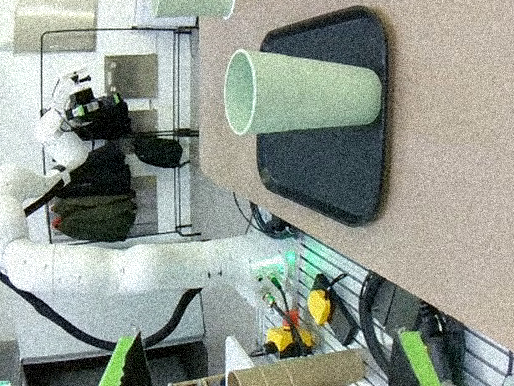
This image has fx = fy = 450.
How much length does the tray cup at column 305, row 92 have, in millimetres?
About 172 millimetres

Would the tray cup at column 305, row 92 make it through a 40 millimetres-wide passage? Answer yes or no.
No

